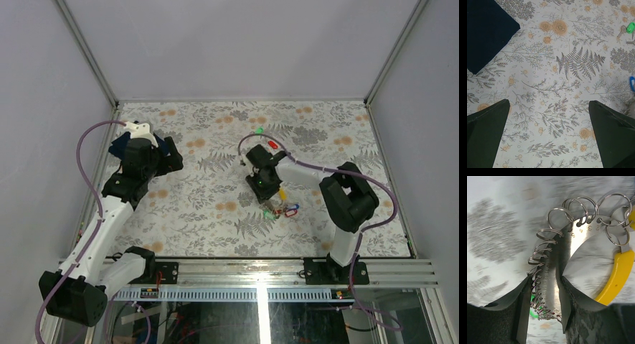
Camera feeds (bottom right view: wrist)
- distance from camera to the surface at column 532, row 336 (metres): 0.239
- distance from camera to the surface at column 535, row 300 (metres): 0.171
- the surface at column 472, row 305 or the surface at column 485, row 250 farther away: surface at column 485, row 250
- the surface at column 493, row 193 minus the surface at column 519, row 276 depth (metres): -0.050
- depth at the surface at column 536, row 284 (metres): 0.157
